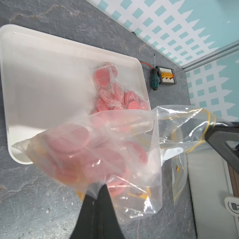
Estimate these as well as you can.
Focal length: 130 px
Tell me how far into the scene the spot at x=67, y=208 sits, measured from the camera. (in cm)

24.2 centimeters from the camera.

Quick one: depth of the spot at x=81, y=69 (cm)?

The spot at x=81, y=69 sits about 31.1 centimeters away.

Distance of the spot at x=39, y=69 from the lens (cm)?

Estimated at 23.9 centimeters.

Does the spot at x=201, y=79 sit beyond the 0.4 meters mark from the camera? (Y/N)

Y

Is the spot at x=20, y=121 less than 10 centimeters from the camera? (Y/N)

N

